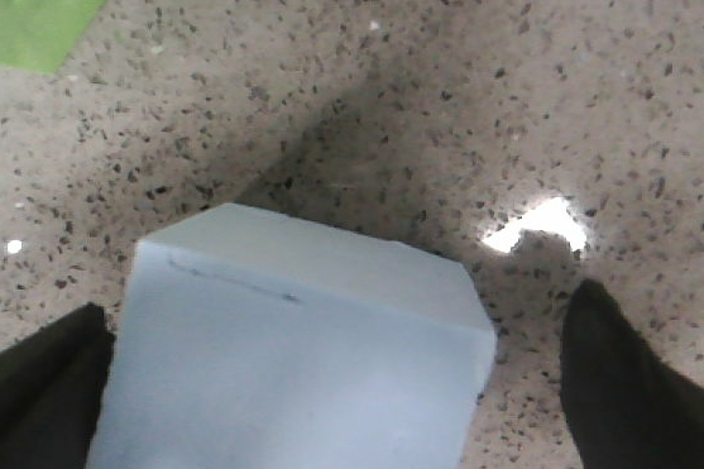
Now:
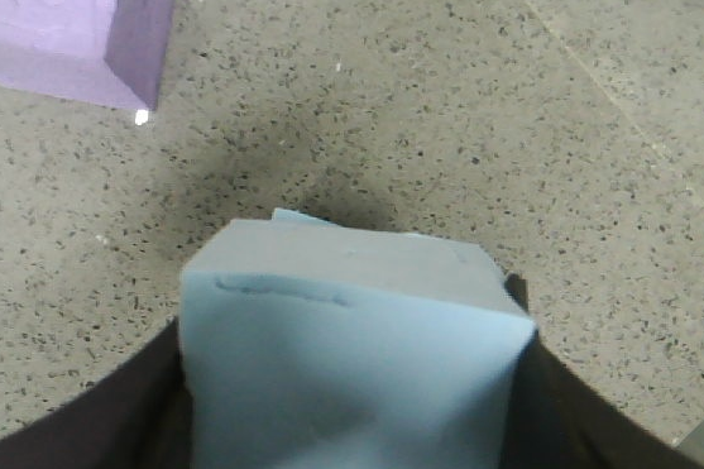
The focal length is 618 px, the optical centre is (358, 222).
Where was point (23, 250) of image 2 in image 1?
[504, 72]
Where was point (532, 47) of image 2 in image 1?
out of view
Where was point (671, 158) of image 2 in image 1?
out of view
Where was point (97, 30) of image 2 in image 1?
out of view
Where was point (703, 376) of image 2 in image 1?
out of view
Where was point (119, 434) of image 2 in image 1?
on the gripper
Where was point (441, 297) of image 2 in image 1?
moved
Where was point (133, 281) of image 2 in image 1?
[666, 152]
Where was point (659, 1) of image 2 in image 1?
out of view
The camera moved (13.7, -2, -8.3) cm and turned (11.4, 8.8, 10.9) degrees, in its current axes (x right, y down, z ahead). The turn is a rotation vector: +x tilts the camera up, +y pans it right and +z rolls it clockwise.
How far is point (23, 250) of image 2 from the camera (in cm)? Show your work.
Same point in image 1: (504, 72)
Lens distortion: small
Corrected for the turn = (504, 72) rotated by (-11.4, -8.8, -10.9) degrees = (386, 184)
Disparity in x = 386 - 23 = 363 px
Pixels from centre = 386 - 358 = 28 px
Depth = (focal length × move right - pixels from centre × move ahead) / disparity = (618 × 13.7 - 28 × (-8.3)) / 363 = (8466.6 - (-232.4)) / 363 = 8699 / 363 = 24.0 cm
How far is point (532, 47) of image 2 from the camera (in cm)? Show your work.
Same point in image 1: out of view, so can't triangulate
Depth by eye ≈ 26.4 cm
